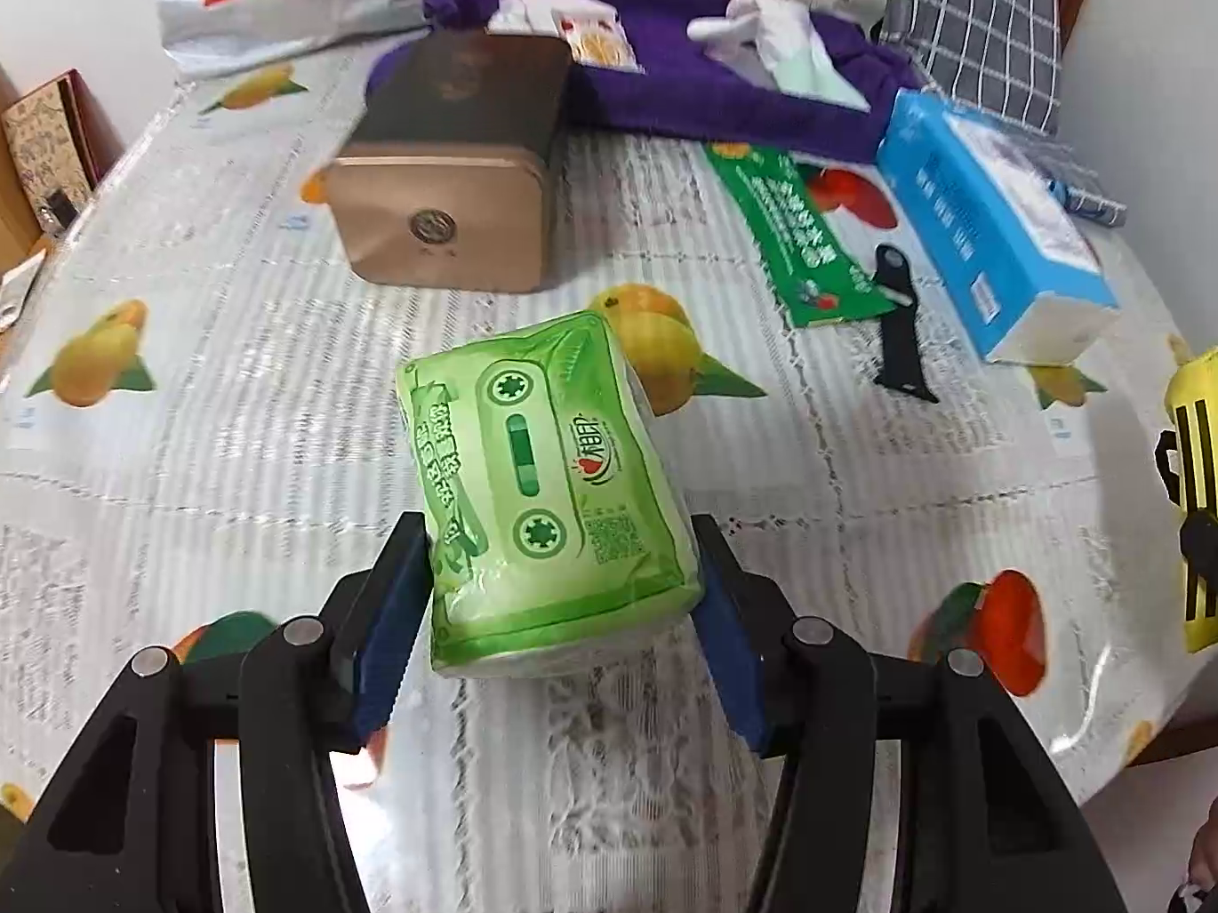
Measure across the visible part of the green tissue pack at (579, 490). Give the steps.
Real size ≈ 4.9 cm
Endpoints: (428, 533), (664, 466)
Size in pixels = √((664 - 428)² + (533 - 466)²) = 245 px
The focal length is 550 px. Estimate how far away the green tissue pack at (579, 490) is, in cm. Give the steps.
Distance = focal length × real size / size in pixels = 550 × 4.9 / 245 = 11.0 cm
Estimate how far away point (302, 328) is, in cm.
20.5
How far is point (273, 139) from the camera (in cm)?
28.2
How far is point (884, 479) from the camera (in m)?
0.175
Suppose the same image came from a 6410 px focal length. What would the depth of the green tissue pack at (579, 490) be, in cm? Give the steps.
Distance = focal length × real size / size in pixels = 6410 × 4.9 / 245 = 128.2 cm
